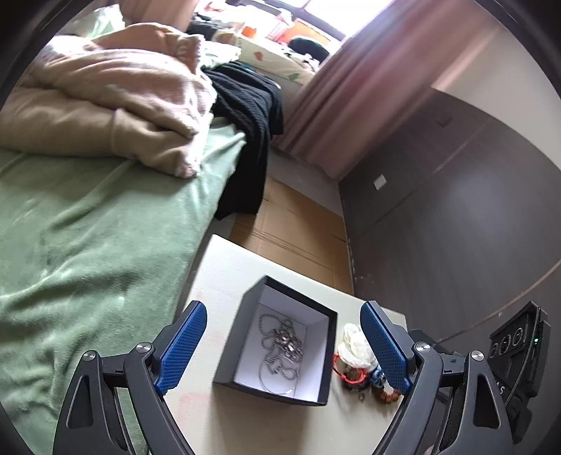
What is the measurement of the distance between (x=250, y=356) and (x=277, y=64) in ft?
5.261

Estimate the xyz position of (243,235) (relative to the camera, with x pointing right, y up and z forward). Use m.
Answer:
(-0.166, 0.032, 0.911)

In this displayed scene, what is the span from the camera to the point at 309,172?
62.05 inches

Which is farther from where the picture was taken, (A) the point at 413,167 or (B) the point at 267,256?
(A) the point at 413,167

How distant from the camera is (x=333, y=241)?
1242 mm

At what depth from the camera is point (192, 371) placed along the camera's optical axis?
17.4cm

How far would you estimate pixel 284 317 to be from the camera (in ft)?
0.888

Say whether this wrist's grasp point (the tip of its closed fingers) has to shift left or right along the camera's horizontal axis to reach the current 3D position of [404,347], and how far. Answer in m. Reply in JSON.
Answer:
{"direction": "right", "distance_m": 0.050}

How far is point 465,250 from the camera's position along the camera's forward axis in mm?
600

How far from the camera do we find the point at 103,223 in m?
0.195

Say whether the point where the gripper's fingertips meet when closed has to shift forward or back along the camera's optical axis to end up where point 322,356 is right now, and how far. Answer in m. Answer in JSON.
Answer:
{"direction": "forward", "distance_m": 0.087}

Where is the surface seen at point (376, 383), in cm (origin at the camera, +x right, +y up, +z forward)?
(14.3, -21.4, 25.6)

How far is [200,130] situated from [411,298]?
0.914m

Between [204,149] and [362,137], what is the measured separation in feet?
4.346

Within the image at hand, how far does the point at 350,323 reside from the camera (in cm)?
32.8

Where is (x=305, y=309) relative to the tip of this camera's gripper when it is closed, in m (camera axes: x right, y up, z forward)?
(0.028, -0.045, 0.120)

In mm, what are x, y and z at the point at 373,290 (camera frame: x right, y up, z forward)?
(444, -229, 970)

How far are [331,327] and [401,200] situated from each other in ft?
3.399

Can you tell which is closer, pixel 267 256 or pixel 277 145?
pixel 267 256

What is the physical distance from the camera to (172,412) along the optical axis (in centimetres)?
13.7

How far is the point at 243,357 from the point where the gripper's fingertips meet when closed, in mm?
129

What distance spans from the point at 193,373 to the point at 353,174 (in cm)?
167.1

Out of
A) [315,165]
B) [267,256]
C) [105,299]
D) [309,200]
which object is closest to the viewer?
[105,299]

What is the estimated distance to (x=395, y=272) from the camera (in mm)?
893

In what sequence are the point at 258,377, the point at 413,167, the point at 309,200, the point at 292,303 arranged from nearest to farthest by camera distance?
the point at 258,377 → the point at 292,303 → the point at 413,167 → the point at 309,200

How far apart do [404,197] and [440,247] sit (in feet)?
1.299

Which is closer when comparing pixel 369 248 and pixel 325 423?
pixel 325 423
